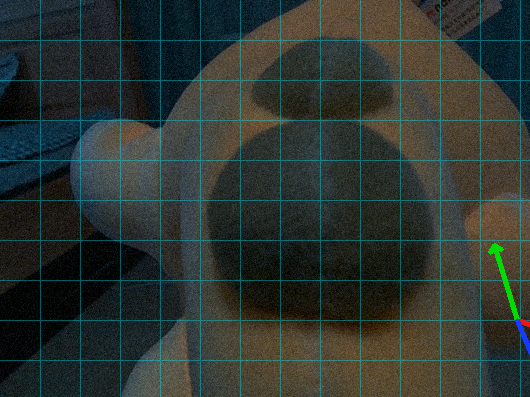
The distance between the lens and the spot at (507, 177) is 12 cm.
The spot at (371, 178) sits 7 cm from the camera.
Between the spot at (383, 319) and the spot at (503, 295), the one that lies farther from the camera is the spot at (503, 295).
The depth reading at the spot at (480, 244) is 10 cm.
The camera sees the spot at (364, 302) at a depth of 7 cm.
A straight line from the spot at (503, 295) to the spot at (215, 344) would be 7 cm long.
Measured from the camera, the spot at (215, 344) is 7 cm away.
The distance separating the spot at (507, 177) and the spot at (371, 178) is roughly 7 cm.
